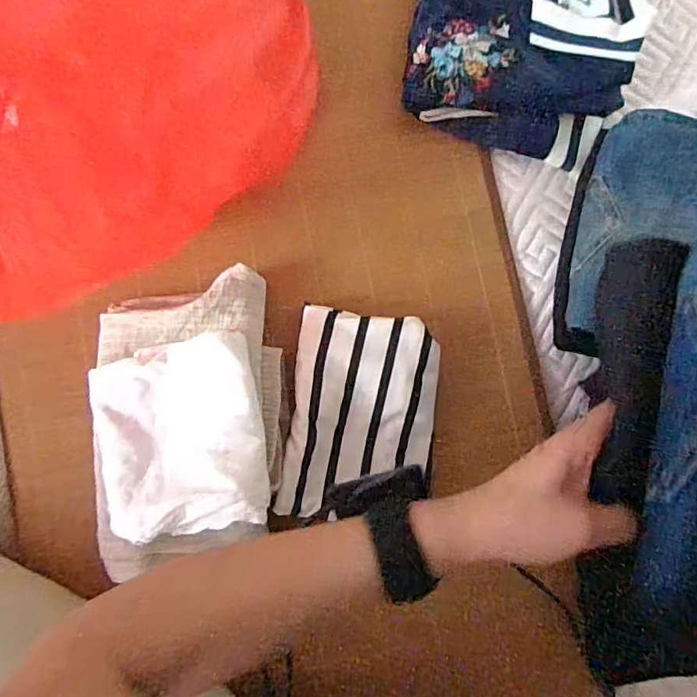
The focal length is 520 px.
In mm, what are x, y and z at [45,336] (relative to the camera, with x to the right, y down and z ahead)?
(-318, -14, 577)

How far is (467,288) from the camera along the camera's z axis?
58.2cm

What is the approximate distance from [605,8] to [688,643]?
631mm

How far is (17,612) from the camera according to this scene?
546 mm

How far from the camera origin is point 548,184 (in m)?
0.590

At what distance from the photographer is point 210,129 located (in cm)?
50.2

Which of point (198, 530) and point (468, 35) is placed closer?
point (198, 530)

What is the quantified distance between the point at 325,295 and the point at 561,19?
15.61 inches

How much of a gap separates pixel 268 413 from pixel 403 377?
140 millimetres

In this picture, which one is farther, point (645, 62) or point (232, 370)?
point (645, 62)

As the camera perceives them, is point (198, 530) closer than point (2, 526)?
Yes

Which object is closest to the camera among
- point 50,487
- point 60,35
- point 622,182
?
point 60,35

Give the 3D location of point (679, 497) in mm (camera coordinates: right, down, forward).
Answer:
(288, 129, 437)

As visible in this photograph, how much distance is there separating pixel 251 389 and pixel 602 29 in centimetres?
53.3

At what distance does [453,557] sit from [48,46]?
499 millimetres

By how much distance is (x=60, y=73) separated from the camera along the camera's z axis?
0.433 meters

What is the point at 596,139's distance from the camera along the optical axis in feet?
1.888

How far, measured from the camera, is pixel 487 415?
56.1 cm

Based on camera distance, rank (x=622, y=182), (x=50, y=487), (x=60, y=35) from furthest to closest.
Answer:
(x=50, y=487), (x=622, y=182), (x=60, y=35)

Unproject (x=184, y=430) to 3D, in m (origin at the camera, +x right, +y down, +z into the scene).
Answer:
(-0.154, 0.077, 0.511)

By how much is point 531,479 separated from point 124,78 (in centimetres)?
45.7

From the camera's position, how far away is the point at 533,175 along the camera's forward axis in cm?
59.3

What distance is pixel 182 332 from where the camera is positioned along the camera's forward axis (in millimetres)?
542
